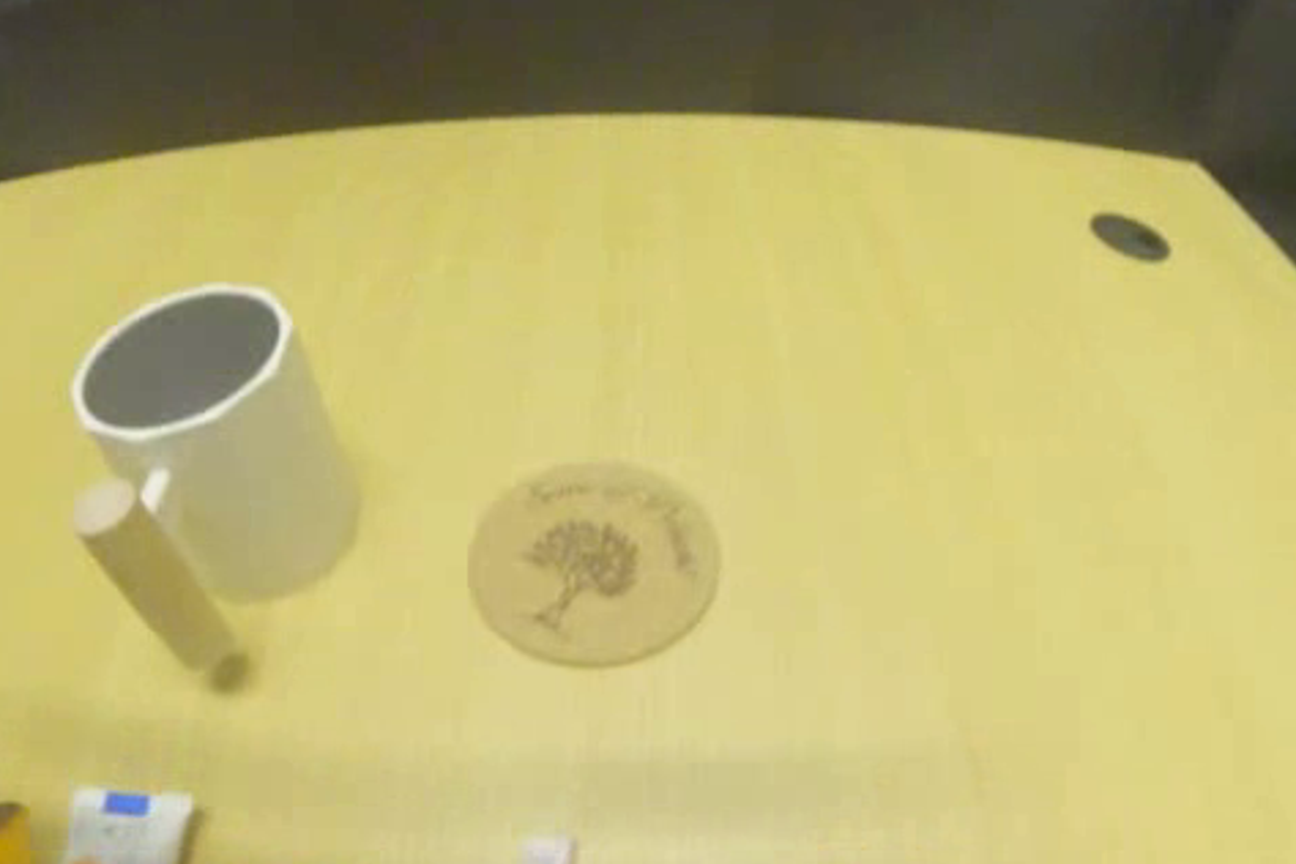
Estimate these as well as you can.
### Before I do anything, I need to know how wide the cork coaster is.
3.7 inches

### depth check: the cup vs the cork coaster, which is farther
the cork coaster

